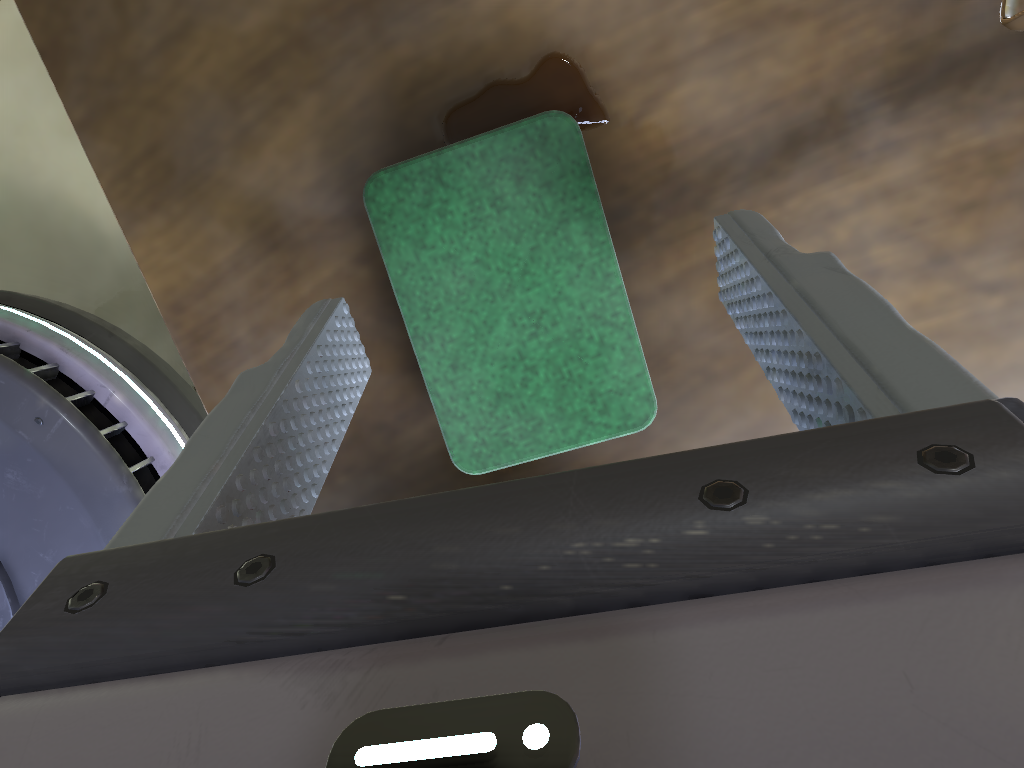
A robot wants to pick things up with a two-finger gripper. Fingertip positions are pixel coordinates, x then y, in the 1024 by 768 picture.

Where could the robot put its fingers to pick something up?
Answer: [[392, 334], [651, 255]]

